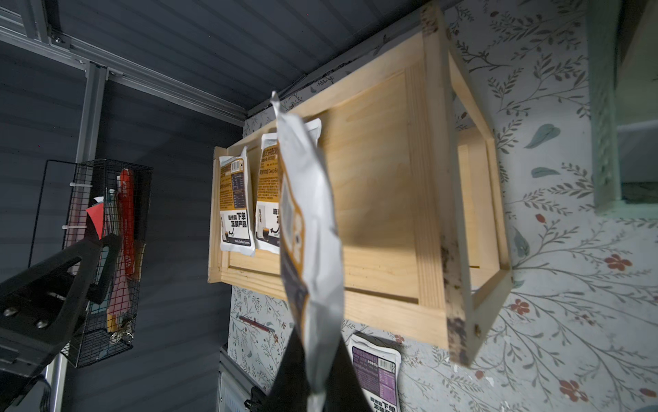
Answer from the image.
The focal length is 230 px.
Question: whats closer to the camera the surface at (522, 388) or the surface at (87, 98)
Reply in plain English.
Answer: That's the surface at (522, 388).

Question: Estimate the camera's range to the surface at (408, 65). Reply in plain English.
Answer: I'd estimate 6.2 inches.

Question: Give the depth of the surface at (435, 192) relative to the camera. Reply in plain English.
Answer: About 5.2 inches from the camera.

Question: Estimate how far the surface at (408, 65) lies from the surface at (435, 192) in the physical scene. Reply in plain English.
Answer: Around 3.4 inches, point to point.

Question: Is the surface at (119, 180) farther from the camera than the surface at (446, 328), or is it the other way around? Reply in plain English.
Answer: The surface at (119, 180) is more distant.

